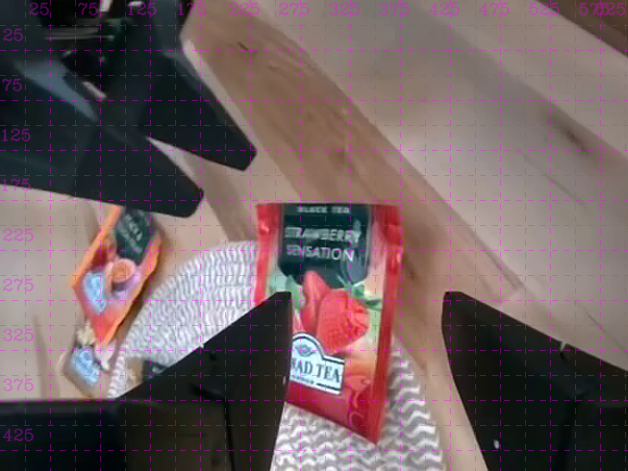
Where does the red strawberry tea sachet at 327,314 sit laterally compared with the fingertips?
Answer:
1.3 cm left.
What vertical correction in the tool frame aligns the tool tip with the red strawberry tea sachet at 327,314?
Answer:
2.2 cm down.
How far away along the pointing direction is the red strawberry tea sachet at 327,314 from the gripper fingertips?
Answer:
3.2 cm.
